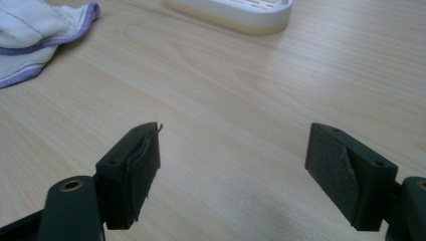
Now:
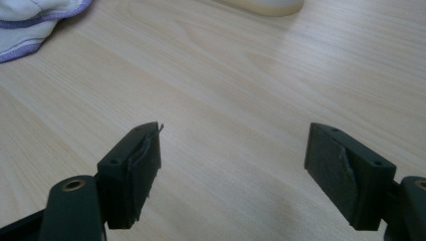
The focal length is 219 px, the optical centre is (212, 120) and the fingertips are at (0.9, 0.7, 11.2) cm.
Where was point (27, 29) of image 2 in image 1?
[29, 55]
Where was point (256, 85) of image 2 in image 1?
[246, 101]
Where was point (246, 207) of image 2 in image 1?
[240, 217]
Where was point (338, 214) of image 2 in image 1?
[327, 219]
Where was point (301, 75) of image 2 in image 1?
[288, 90]
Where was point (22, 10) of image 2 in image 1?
[25, 38]
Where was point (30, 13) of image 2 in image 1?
[32, 40]
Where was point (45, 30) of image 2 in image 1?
[46, 55]
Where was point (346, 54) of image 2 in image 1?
[328, 69]
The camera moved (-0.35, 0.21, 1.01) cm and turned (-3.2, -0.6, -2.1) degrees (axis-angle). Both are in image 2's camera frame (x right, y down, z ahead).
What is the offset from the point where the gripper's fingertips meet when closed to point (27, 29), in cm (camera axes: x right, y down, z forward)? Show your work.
Same point in image 1: (29, 55)
Lens distortion: small
Without the rotation = (29, 55) rotated by (3.2, 0.6, 2.1) degrees = (32, 35)
Shift in y = 35 - 29 = 6 px, too small to triangulate
Depth by eye: about 21.2 cm
Right of the camera = (x - centre x) * depth / focal length = (27 - 212) * 21.2 / 219 = -17.9 cm
Down from the camera = (y - centre y) * depth / focal length = (29 - 120) * 21.2 / 219 = -8.8 cm
Offset = (right, down, depth) - fingertips = (-17.9, -8.8, 21.2) - (0.9, 0.7, 11.2) = (-18.8, -9.5, 10.0) cm
Between the fingers? no
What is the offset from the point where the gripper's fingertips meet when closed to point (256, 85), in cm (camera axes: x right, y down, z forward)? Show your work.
Same point in image 1: (246, 101)
Lens distortion: small
Without the rotation = (246, 101) rotated by (3.2, 0.6, 2.1) degrees = (249, 90)
Shift in x = 249 - 256 = -7 px, too small to triangulate
Depth by eye: about 17.2 cm
Right of the camera = (x - centre x) * depth / focal length = (256 - 212) * 17.2 / 219 = 3.5 cm
Down from the camera = (y - centre y) * depth / focal length = (85 - 120) * 17.2 / 219 = -2.7 cm
Offset = (right, down, depth) - fingertips = (3.5, -2.7, 17.2) - (0.9, 0.7, 11.2) = (2.6, -3.4, 6.0) cm
Between the fingers? no
